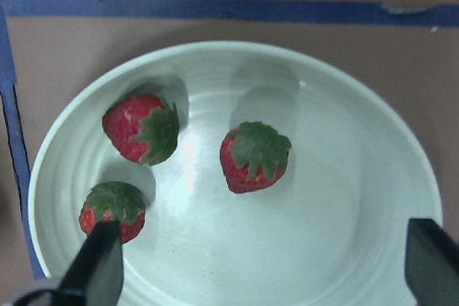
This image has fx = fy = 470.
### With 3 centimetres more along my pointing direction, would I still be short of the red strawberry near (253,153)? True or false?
True

